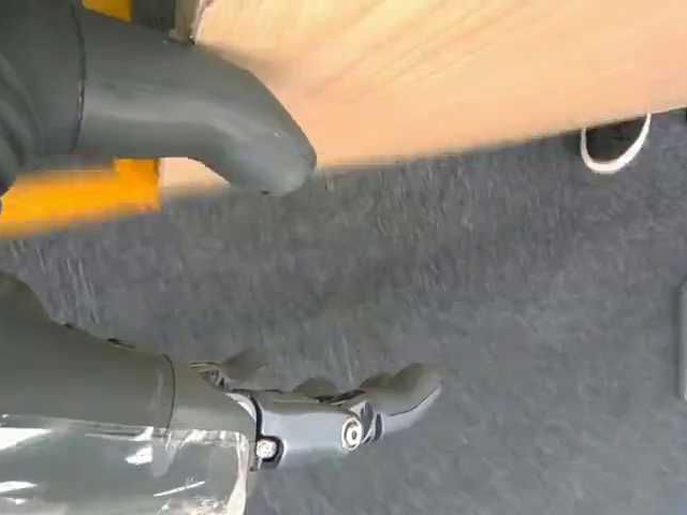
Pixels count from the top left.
Prompt: How far does pixel (516, 359) lie from the point of view of this shot in m? Leave out the unit.
Response: 1.10

Prompt: Which lies at a shorter distance from the camera: pixel (67, 252) or pixel (522, 366)?
Response: pixel (67, 252)

Prompt: Quick one: depth of pixel (103, 271) in m? Leave out the unit.
Response: 0.72

Prompt: Can you tell how far pixel (110, 250) is from the camera in m? Leave out the unit.
Response: 0.72

